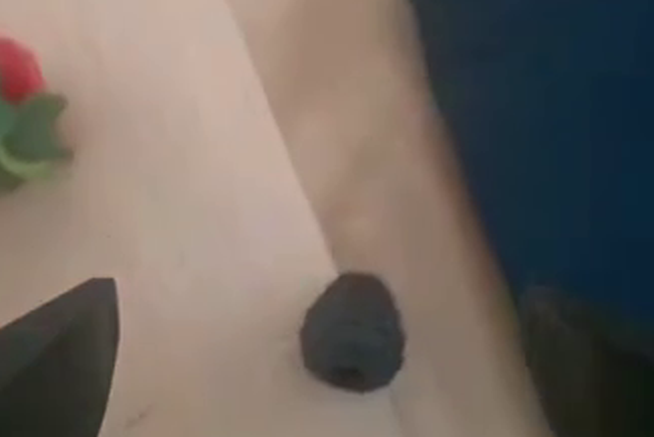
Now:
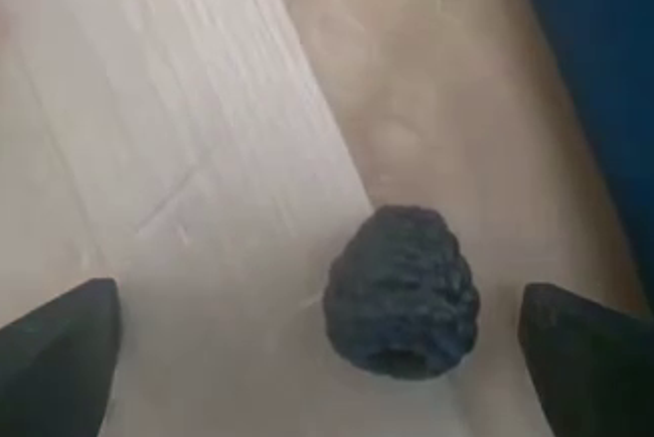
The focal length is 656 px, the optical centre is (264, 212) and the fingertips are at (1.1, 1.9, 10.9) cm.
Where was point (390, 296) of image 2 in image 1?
[345, 330]
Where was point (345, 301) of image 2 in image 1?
[314, 333]
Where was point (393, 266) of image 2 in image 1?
[348, 310]
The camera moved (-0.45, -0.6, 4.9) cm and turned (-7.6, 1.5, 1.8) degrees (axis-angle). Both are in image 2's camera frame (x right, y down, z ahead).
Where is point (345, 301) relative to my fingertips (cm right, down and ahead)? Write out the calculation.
Match in image 1: (314, 333)
Lens distortion: small
Without the rotation = (314, 333) rotated by (7.6, -1.5, -1.8) degrees = (298, 243)
Shift in y = 243 - 301 = -58 px
Pixels from centre = 243 - 212 = 31 px
Depth = (focal length * move down - pixels from centre * move ahead) / shift = (656 * (-0.6) - 31 * 4.9) / (-58) = (-393.6 - 151.9) / (-58) = -545.5 / (-58) = 9.4 cm
Right of the camera = (x - centre x) * depth / focal length = (345 - 264) * 9.4 / 656 = 1.2 cm
Down from the camera = (y - centre y) * depth / focal length = (301 - 212) * 9.4 / 656 = 1.3 cm
Offset = (right, down, depth) - fingertips = (1.2, 1.3, 9.4) - (1.1, 1.9, 10.9) = (0.1, -0.6, -1.5) cm
Would the fingertips close on that exact spot? maybe
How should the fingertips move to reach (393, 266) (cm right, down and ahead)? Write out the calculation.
Match in image 1: (348, 310)
Lens distortion: small
Without the rotation = (348, 310) rotated by (7.6, -1.5, -1.8) degrees = (331, 220)
Shift in x = 331 - 393 = -62 px
Pixels from centre = 331 - 264 = 67 px
Depth = (focal length * move right - pixels from centre * move ahead) / shift = (656 * (-0.45) - 67 * 4.9) / (-62) = (-295.2 - 328.3) / (-62) = -623.5 / (-62) = 10.1 cm
Right of the camera = (x - centre x) * depth / focal length = (393 - 264) * 10.1 / 656 = 2.0 cm
Down from the camera = (y - centre y) * depth / focal length = (266 - 212) * 10.1 / 656 = 0.8 cm
Offset = (right, down, depth) - fingertips = (2.0, 0.8, 10.1) - (1.1, 1.9, 10.9) = (0.9, -1.1, -0.8) cm
Would the fingertips close on that exact spot? maybe
